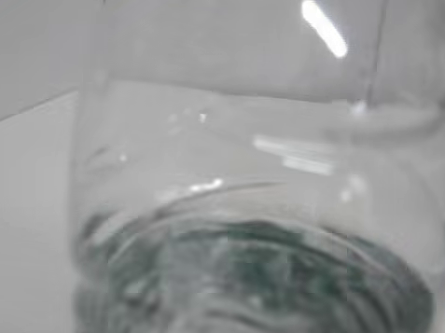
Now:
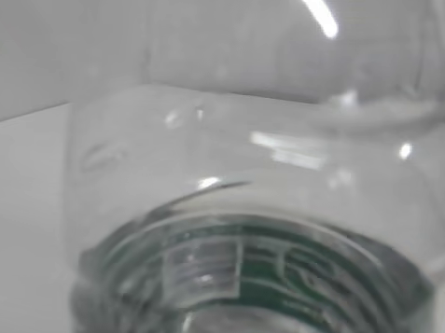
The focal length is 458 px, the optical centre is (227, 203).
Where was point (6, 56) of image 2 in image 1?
out of view
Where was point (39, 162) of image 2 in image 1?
[11, 192]
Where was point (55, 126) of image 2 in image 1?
[20, 146]
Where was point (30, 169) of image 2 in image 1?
[4, 201]
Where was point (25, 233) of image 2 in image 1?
[12, 275]
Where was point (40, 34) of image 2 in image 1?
out of view
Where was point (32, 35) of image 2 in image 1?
out of view
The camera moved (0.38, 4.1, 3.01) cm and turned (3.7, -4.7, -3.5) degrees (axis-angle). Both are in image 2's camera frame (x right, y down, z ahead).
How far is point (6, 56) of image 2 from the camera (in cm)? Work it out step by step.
In image 1: out of view, so can't triangulate
Estimated depth ≈ 48.7 cm
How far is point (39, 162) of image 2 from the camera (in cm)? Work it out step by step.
In image 1: (11, 192)
Lens distortion: small
Corrected for the turn = (11, 192) rotated by (-3.7, 4.7, 3.5) degrees = (56, 210)
Shift in y = 210 - 162 = 48 px
Pixels from centre = 210 - 203 = 7 px
Depth = (focal length · move down - pixels from centre · move ahead) / shift = (458 · 4.1 - 7 · 3.01) / 48 = (1877.8 - 21.07) / 48 = 1856.73 / 48 = 38.7 cm
